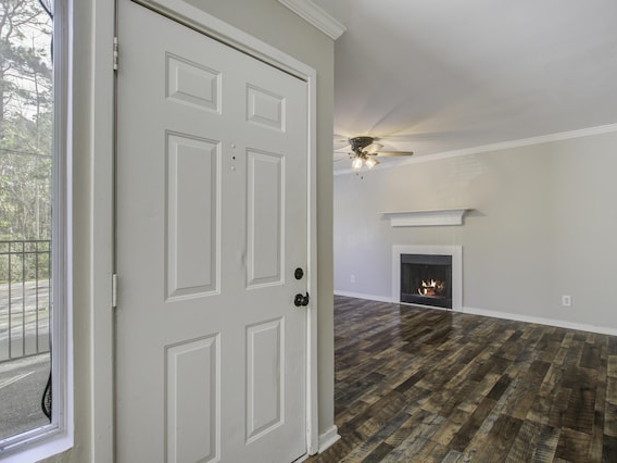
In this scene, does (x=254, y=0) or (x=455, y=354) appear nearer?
(x=254, y=0)

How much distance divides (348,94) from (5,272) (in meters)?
2.66

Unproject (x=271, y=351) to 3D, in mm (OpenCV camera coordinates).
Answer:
(-183, 596, 1629)

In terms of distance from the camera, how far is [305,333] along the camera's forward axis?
1.78 m

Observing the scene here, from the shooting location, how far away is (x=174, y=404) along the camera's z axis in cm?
130

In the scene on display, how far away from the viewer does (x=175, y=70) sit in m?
1.31

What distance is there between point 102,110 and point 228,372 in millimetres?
1133

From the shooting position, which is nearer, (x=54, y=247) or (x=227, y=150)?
(x=54, y=247)

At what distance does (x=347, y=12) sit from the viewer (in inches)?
73.1

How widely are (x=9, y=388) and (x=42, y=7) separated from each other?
1225 millimetres

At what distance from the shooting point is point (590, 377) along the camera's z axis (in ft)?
8.69

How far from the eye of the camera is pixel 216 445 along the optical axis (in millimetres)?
1427

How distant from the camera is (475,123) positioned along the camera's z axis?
3.66 m

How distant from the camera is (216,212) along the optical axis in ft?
4.69

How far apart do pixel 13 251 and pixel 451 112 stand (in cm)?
356

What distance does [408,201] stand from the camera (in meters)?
5.50

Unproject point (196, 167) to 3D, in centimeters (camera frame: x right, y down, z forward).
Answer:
(-46, -26, 137)

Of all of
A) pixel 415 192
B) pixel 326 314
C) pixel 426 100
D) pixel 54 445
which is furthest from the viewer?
pixel 415 192

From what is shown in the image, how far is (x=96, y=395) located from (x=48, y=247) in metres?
0.51

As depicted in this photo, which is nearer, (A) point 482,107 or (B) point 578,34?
(B) point 578,34

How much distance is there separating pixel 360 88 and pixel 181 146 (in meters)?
1.99

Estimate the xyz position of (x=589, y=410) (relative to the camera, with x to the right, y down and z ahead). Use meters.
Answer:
(1.94, 1.23, 2.16)

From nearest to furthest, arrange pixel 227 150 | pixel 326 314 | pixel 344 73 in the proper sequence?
pixel 227 150
pixel 326 314
pixel 344 73
